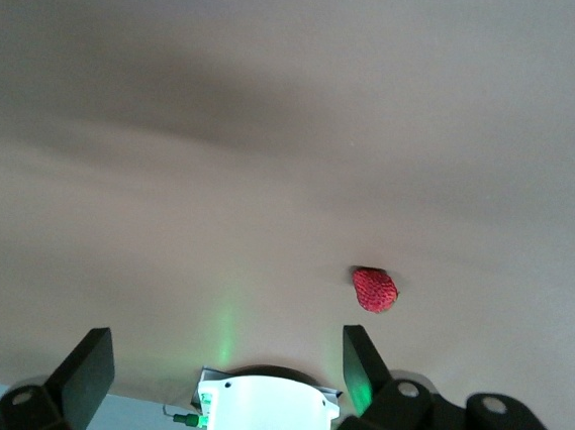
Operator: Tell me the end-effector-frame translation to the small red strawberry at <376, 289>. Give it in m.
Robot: Move 0.105 metres right, 0.032 metres down and 0.130 metres forward.
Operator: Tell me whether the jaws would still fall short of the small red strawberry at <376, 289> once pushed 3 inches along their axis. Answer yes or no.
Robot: yes
